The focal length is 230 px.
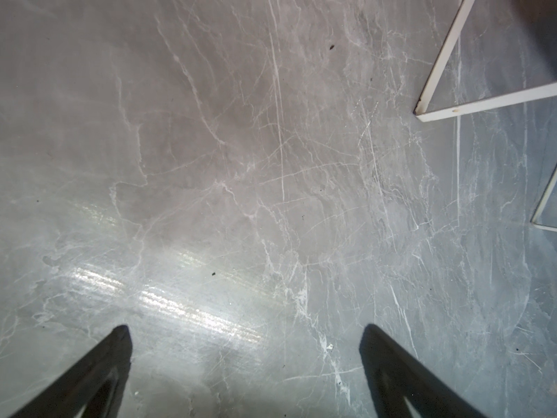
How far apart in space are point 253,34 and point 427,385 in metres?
0.199

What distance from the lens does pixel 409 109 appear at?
0.246 meters

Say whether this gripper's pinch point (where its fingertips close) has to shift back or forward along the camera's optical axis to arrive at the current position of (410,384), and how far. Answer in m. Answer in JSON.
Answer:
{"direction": "back", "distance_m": 0.019}

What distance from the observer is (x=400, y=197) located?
26.1 centimetres

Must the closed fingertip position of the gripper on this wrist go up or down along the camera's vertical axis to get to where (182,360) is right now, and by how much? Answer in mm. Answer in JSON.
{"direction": "down", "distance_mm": 66}

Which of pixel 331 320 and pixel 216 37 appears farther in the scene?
pixel 331 320

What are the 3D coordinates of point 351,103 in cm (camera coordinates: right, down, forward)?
(6.3, -8.7, 21.5)

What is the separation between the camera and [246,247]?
19.3 centimetres

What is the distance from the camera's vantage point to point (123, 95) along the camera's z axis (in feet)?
0.448

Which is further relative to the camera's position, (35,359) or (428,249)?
(428,249)

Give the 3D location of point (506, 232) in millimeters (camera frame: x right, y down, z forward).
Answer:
(303, 30, 361)

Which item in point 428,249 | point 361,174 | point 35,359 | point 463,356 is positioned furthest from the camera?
point 463,356

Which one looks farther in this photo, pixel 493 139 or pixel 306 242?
pixel 493 139

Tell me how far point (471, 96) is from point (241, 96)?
0.862 feet

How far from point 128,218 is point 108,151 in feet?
0.142

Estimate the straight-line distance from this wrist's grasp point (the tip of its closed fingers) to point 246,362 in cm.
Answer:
14.4

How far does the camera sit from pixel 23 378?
13.7 centimetres

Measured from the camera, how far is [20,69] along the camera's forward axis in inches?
4.41

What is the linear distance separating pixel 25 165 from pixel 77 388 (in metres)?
0.132

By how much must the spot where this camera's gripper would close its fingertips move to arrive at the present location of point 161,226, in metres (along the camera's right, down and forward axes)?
(-0.072, -0.037, 0.066)

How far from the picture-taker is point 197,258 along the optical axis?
17.6 cm

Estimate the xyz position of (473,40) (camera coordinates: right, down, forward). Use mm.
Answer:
(200, -163, 269)

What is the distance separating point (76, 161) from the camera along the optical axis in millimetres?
131

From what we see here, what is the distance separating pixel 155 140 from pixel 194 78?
1.90 inches

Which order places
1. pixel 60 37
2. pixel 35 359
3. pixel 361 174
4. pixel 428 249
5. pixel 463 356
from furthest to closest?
1. pixel 463 356
2. pixel 428 249
3. pixel 361 174
4. pixel 35 359
5. pixel 60 37

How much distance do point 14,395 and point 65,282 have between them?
0.259 ft

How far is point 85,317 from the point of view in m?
0.147
